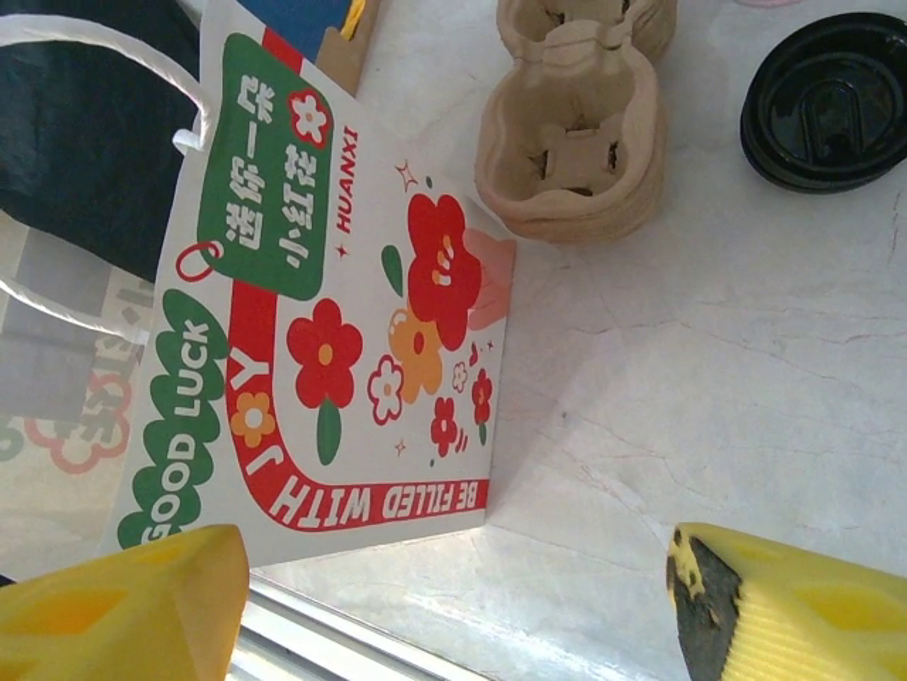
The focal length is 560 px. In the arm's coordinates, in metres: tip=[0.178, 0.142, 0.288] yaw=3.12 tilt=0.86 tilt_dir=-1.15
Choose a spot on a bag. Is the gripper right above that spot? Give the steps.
Bag: pixel (316, 396)
Spot straight below the gripper: (664, 520)
Offset right in the picture: about -0.106 m
Offset up in the picture: about 0.052 m
Picture right, in the arm's axes = (cos(yaw), sin(yaw)) = (cos(3.12), sin(3.12)) = (-1.000, 0.022)
Picture up, in the arm's axes = (-sin(yaw), cos(yaw)) = (-0.022, -1.000)
Move = offset right * picture right + offset up * picture up = -0.106 * (-1.000, 0.022) + 0.052 * (-0.022, -1.000) = (0.105, -0.054) m
New position = tip + move = (0.178, 0.142) + (0.105, -0.054) = (0.283, 0.088) m
Distance to move = sqrt(0.105^2 + (-0.054)^2) = 0.118 m
Lined up (within 0.02 m)? 0.118 >= 0.02, so no
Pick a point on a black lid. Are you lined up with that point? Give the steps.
Black lid: pixel (824, 119)
Spot straight below the gripper: (664, 520)
Offset right in the picture: about 0.114 m
Offset up in the picture: about 0.217 m
Picture right, in the arm's axes = (cos(yaw), sin(yaw)) = (cos(3.12), sin(3.12)) = (-1.000, 0.022)
Picture up, in the arm's axes = (-sin(yaw), cos(yaw)) = (-0.022, -1.000)
Move = offset right * picture right + offset up * picture up = 0.114 * (-1.000, 0.022) + 0.217 * (-0.022, -1.000) = (-0.119, -0.214) m
New position = tip + move = (0.178, 0.142) + (-0.119, -0.214) = (0.059, -0.072) m
Distance to move = sqrt((-0.119)^2 + (-0.214)^2) = 0.245 m
Lined up (within 0.02 m)? 0.245 >= 0.02, so no
